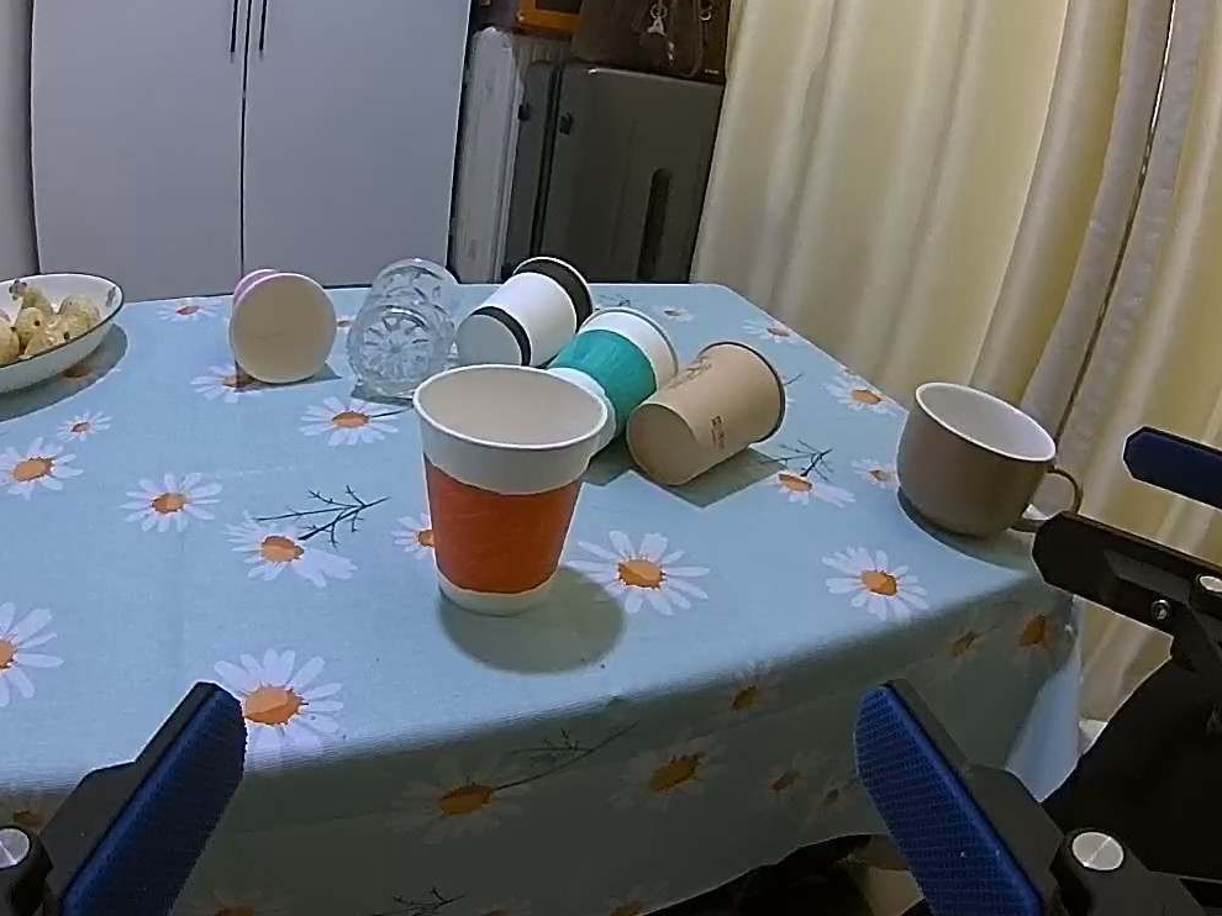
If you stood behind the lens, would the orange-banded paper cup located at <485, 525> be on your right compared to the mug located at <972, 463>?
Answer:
no
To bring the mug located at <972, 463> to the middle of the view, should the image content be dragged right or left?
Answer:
left
